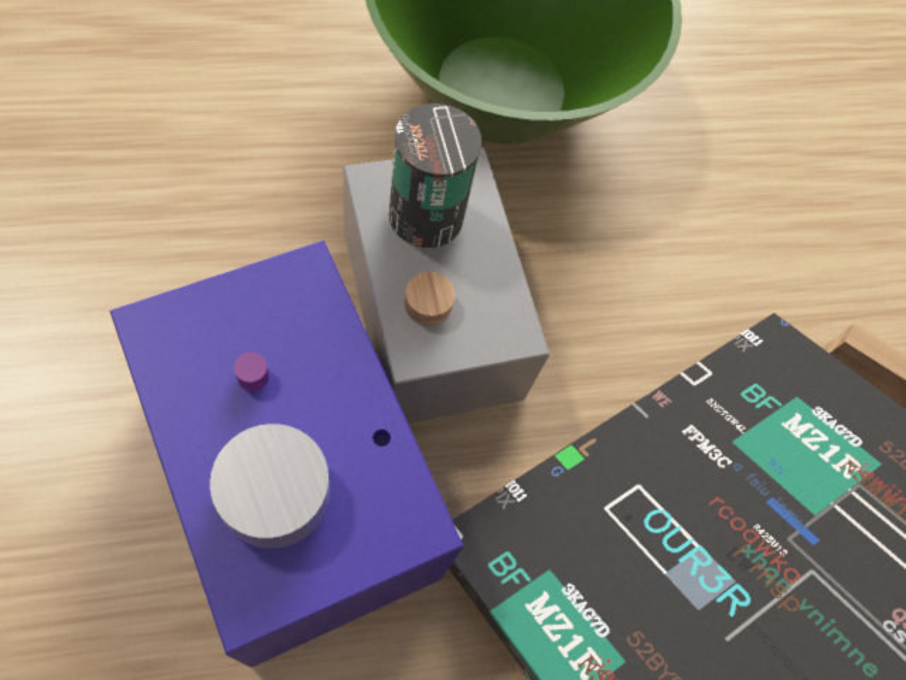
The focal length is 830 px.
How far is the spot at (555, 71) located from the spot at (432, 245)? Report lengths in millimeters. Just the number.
132
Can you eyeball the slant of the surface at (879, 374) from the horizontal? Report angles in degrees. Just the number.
89
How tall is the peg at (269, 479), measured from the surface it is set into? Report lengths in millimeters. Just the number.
14
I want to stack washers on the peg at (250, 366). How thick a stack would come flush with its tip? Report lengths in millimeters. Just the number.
7
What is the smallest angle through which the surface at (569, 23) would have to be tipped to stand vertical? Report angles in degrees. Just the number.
31
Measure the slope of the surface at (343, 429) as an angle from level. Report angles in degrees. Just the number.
0
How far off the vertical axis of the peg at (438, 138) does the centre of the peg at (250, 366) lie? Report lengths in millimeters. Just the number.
81
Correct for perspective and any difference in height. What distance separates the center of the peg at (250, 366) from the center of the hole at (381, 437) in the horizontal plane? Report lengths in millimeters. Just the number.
38
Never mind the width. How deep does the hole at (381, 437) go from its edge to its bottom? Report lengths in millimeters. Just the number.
6
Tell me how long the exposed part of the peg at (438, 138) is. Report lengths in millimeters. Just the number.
40
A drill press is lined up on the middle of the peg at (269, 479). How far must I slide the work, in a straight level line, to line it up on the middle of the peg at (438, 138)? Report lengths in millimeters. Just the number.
104
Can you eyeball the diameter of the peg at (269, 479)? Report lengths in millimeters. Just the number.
28
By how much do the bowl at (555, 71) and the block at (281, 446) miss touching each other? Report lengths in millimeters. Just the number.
71
